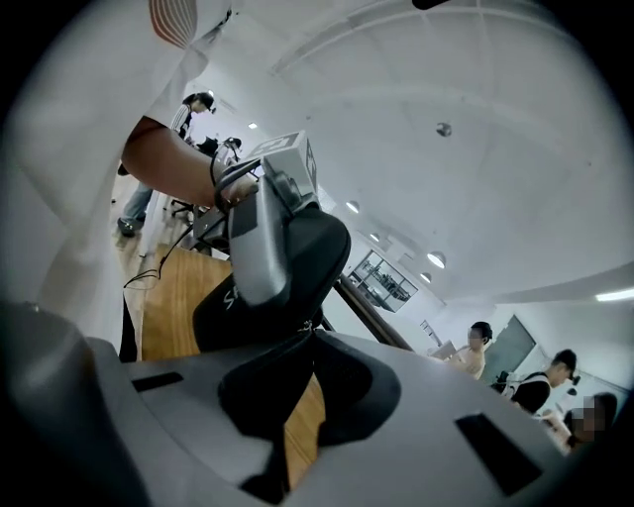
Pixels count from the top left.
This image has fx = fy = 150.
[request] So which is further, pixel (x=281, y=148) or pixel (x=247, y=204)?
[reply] pixel (x=281, y=148)
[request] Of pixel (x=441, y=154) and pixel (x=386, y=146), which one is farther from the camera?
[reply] pixel (x=386, y=146)
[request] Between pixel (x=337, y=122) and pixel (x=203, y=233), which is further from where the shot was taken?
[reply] pixel (x=337, y=122)
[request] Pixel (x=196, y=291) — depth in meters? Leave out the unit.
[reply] 0.409
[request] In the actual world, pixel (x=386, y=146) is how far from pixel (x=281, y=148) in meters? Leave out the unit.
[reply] 3.673
